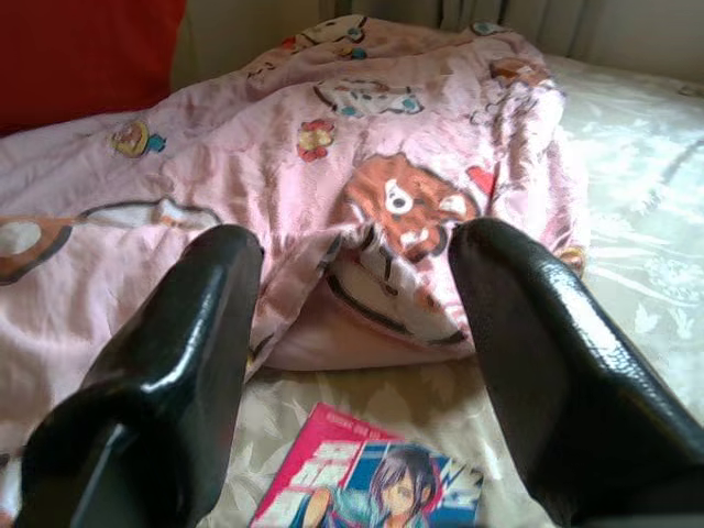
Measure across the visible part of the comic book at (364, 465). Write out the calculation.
Actual size ~ 14.6 cm
Endpoints: (282, 465), (468, 465)
Size in the image = 468 - 282 = 186 px
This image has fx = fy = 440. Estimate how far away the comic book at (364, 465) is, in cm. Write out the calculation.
Distance from the camera = focal length * actual size / size in the image = 440 * 14.6 / 186 = 34.5 cm
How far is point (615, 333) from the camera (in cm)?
6.1
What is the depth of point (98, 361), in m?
0.061
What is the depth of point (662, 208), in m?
0.669
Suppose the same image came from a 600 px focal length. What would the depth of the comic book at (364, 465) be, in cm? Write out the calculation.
Distance from the camera = focal length * actual size / size in the image = 600 * 14.6 / 186 = 47.1 cm
